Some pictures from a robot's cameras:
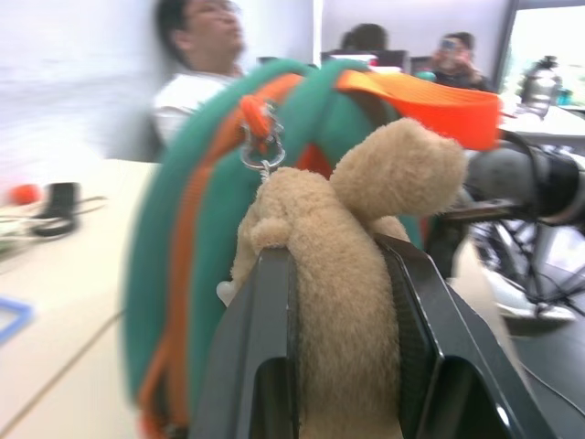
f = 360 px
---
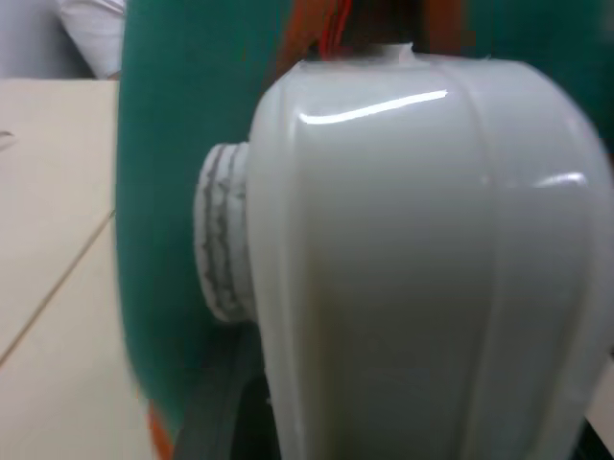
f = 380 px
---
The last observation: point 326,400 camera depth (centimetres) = 5.4
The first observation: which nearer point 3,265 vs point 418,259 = point 418,259
